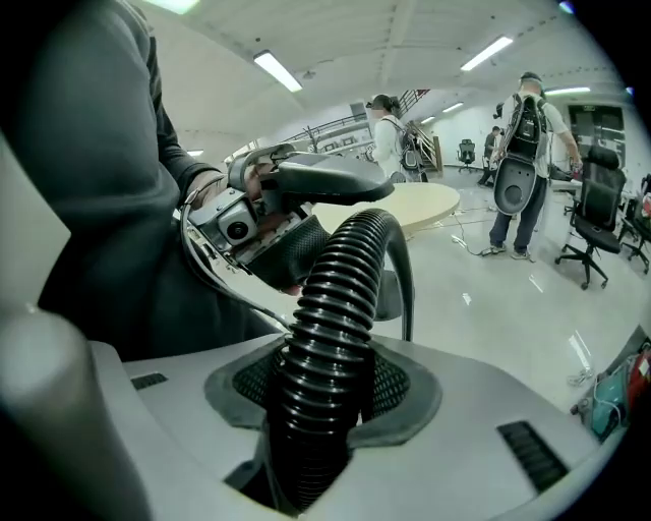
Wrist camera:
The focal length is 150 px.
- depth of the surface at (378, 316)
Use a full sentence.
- Relative to the camera, the surface at (378, 316) sits at a depth of 101.7 centimeters.
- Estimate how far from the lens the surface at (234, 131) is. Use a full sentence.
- Seen from the camera, the surface at (234, 131) lies at a depth of 299.0 centimeters.
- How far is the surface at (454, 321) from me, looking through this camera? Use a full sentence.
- From the lens, the surface at (454, 321) is about 76.5 centimeters away.
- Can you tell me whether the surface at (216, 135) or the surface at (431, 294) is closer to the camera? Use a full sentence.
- Checking the surface at (216, 135) against the surface at (431, 294), the one with less depth is the surface at (431, 294).
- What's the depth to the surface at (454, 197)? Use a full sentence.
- The surface at (454, 197) lies at roughly 52.6 centimeters from the camera.
